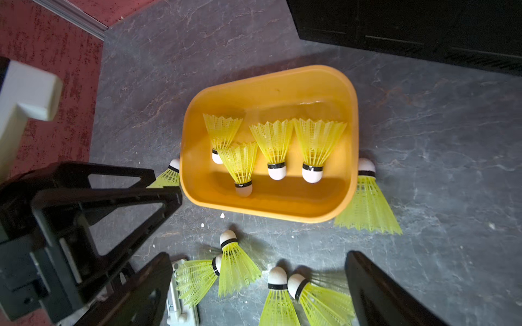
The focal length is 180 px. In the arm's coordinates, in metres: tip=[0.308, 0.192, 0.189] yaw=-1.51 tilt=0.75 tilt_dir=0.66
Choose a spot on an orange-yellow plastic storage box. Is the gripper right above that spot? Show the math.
Orange-yellow plastic storage box: pixel (312, 92)
Going straight down, the gripper lands at: (307, 225)
Offset right in the image: about 0.002 m
Offset up in the image: about 0.157 m
Image right, in the arm's axes = (cos(yaw), sin(yaw)) = (cos(-1.51), sin(-1.51)) = (0.061, -0.998)
Image up, in the arm's axes = (-sin(yaw), cos(yaw)) = (0.998, 0.061)
Move = offset right * image right + offset up * image up = 0.002 * (0.061, -0.998) + 0.157 * (0.998, 0.061) = (0.157, 0.008) m
Goal = tip + move = (0.308, 0.192) + (0.157, 0.008) = (0.465, 0.200) m
Length of the move = sqrt(0.157^2 + 0.008^2) = 0.157 m
Lined up (within 0.02 m)? 0.157 >= 0.02, so no
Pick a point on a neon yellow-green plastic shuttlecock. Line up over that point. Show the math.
Neon yellow-green plastic shuttlecock: pixel (240, 272)
Going straight down, the gripper lands at: (307, 225)
Offset right in the image: about -0.096 m
Offset up in the image: about -0.070 m
Image right, in the arm's axes = (cos(yaw), sin(yaw)) = (cos(-1.51), sin(-1.51)) = (0.061, -0.998)
Image up, in the arm's axes = (-sin(yaw), cos(yaw)) = (0.998, 0.061)
Move = offset right * image right + offset up * image up = -0.096 * (0.061, -0.998) + (-0.070) * (0.998, 0.061) = (-0.076, 0.092) m
Goal = tip + move = (0.308, 0.192) + (-0.076, 0.092) = (0.232, 0.284) m
Length of the move = sqrt((-0.076)^2 + 0.092^2) = 0.119 m
Lined up before moving (within 0.02 m)? 0.119 >= 0.02, so no
